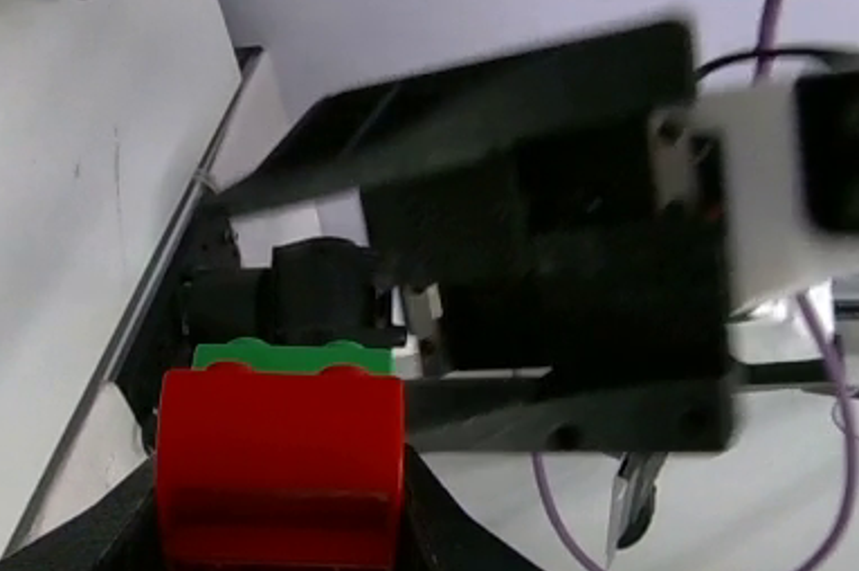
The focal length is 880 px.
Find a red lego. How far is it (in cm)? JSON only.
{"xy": [275, 466], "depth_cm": 10.8}
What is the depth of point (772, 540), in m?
1.280
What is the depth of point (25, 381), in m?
0.448
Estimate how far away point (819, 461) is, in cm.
113.5
